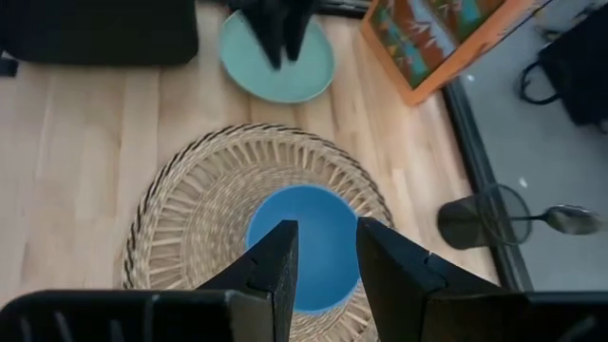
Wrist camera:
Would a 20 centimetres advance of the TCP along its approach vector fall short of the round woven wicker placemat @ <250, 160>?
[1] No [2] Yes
[2] Yes
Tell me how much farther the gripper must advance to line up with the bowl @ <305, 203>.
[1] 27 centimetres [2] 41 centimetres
[1] 27 centimetres
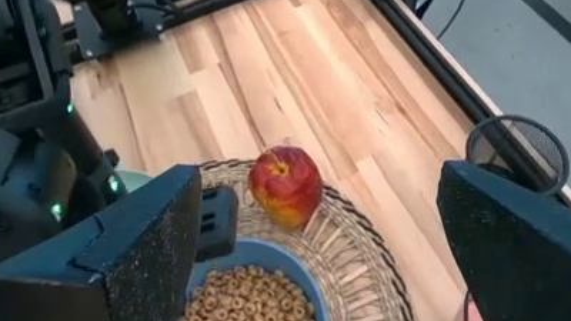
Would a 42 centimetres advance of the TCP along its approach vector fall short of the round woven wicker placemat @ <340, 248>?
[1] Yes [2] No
[2] No
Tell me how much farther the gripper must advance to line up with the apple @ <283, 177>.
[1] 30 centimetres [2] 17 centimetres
[1] 30 centimetres
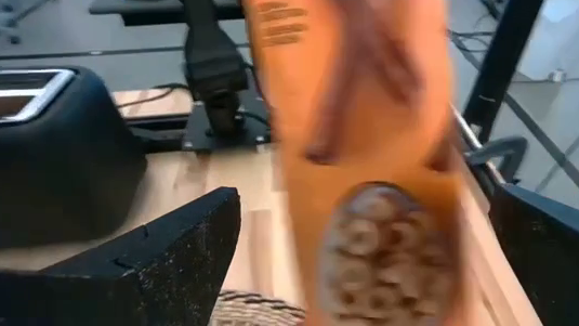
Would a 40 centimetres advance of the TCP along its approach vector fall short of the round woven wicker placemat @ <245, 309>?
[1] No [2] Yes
[1] No
